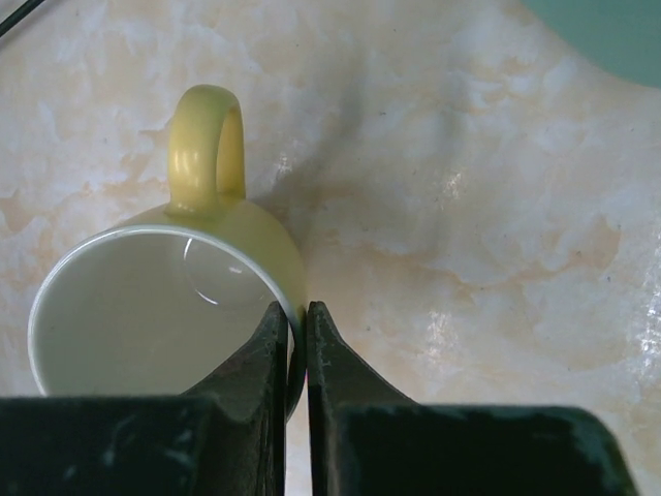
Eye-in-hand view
The spot at pixel (40, 244) from the spot at pixel (630, 107), distance? Answer in cm. Round it. Number only.
=> 34
How far back from the lens is the spot at pixel (630, 107)? Answer in cm. Round it. Number only.
=> 16
How far off is the spot at pixel (577, 68) from whoever took this picture? Answer in cm. Round it. Number only.
=> 16
Distance of the spot at pixel (40, 244) from the lens? Answer in cm. Round it. Number only.
=> 30
how far is the spot at pixel (557, 268) from the spot at pixel (622, 56) in real life
Answer in cm. Round it. Number only.
=> 8
What's the range from the camera to the spot at pixel (219, 184)? Answer in cm. Round it. Number only.
=> 15
